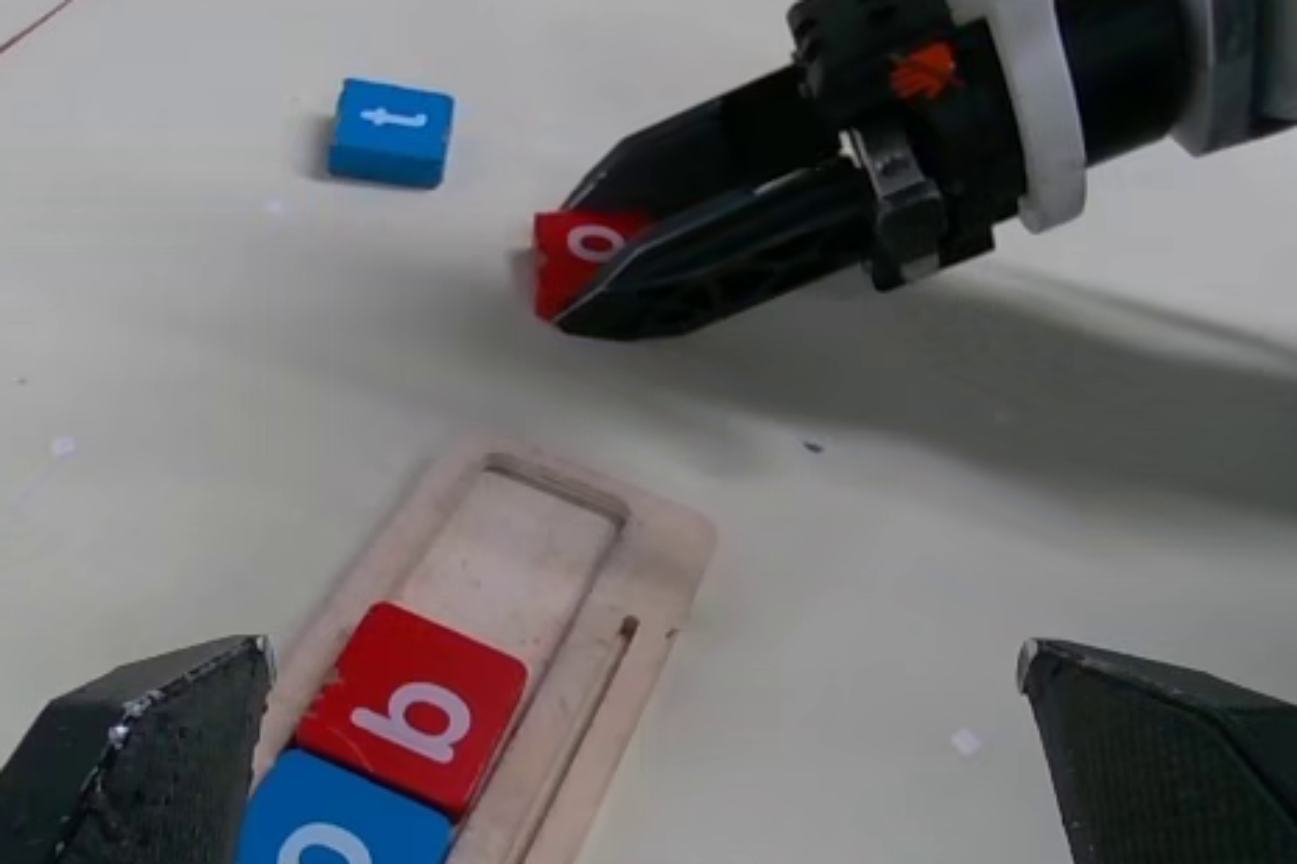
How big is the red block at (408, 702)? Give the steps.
True span: about 3.1 cm
Edge pixels: (335, 668), (499, 745)
Span in pixels = sqrt((499 - 335)^2 + (745 - 668)^2) = 181 px
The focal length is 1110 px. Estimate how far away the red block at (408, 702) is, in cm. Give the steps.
Depth = focal length * true span / span in pixels = 1110 * 3.1 / 181 = 19.0 cm
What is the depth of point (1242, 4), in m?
0.215
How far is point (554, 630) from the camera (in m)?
0.206
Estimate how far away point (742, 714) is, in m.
0.202
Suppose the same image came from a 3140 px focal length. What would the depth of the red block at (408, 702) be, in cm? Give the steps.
Depth = focal length * true span / span in pixels = 3140 * 3.1 / 181 = 53.8 cm
